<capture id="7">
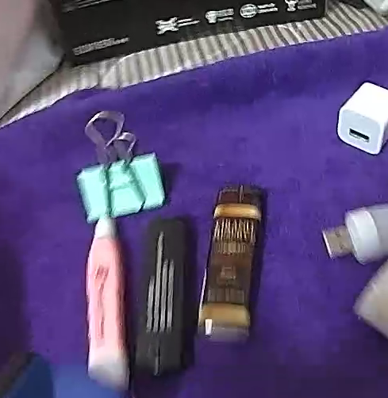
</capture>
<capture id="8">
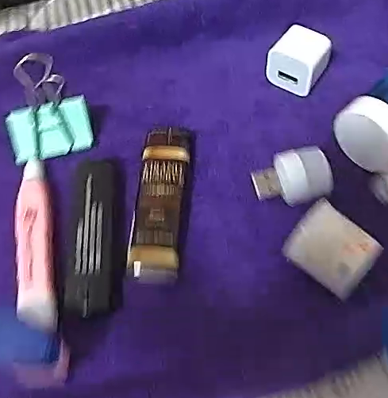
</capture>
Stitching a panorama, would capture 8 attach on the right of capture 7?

Yes

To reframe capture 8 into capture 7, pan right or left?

Left

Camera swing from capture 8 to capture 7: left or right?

Left

